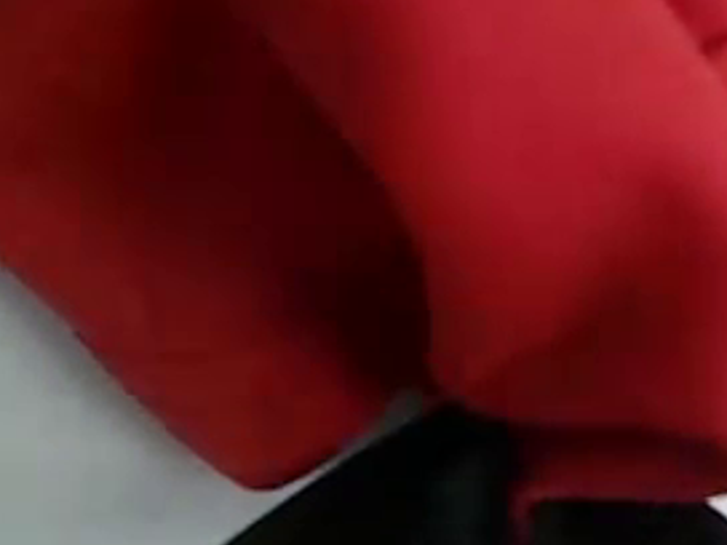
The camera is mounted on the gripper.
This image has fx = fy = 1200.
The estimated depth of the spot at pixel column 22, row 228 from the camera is 11.4 centimetres.
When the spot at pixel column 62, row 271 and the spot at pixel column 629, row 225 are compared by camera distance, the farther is the spot at pixel column 62, row 271.
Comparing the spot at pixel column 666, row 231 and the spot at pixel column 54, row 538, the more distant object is the spot at pixel column 54, row 538.
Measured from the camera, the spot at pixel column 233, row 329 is 11.7 centimetres away.
